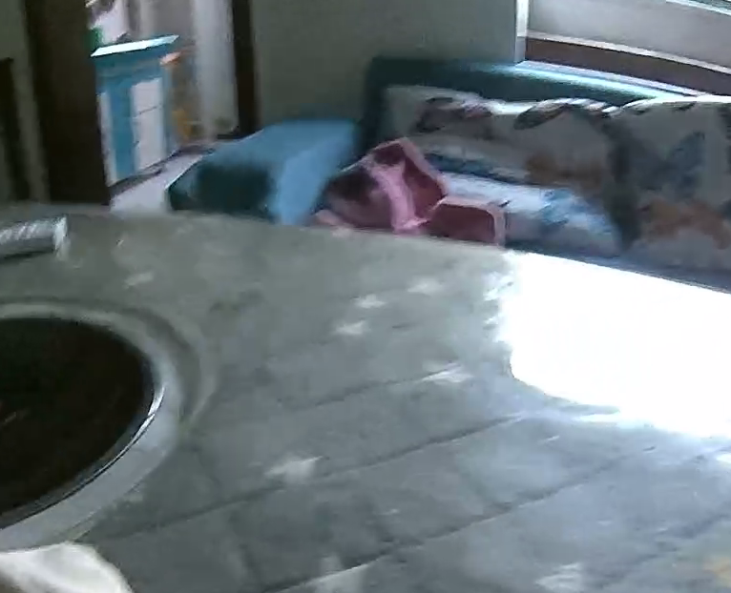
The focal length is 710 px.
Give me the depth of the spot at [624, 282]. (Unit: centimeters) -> 55.1 cm.
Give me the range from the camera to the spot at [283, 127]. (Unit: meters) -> 1.718 m.
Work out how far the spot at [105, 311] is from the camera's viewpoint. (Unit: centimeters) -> 47.7 cm.
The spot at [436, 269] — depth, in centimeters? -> 55.0 cm.
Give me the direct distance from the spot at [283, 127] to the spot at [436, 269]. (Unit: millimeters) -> 1259 mm.
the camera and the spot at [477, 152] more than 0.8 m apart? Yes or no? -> Yes.
